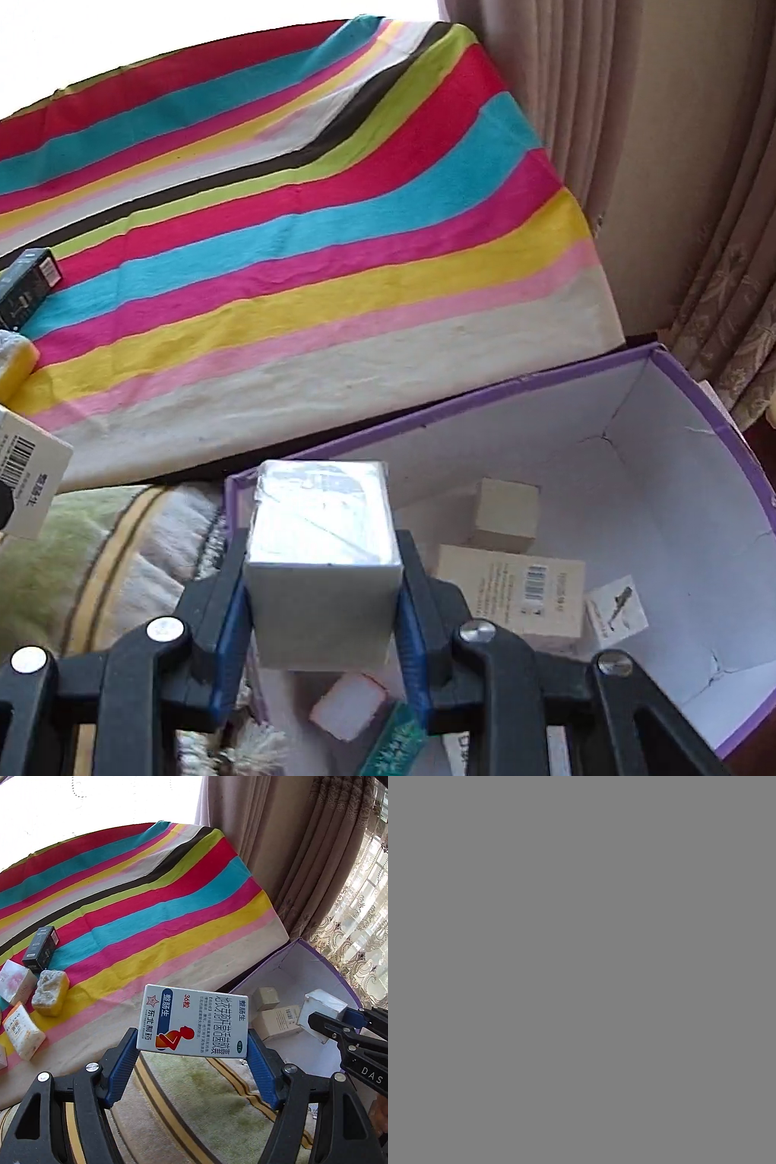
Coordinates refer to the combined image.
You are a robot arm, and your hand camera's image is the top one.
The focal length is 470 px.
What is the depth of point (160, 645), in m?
0.069
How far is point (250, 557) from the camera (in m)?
0.095
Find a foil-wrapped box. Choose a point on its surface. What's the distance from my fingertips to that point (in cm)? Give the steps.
Where the fingertips would meet: at (329, 547), depth ≈ 12.9 cm
Foil-wrapped box: at (322, 555), depth ≈ 9.5 cm
Forward = object depth - fingertip depth = 9.5 - 12.9 = -3.4 cm
Right of the fingertips ≈ -0.2 cm
Down from the fingertips ≈ -0.8 cm
Straight-line distance = √(forward² + right² + down²) = √((-3.4)² + (-0.2)² + (-0.8)²) = 3.5 cm
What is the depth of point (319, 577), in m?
0.094
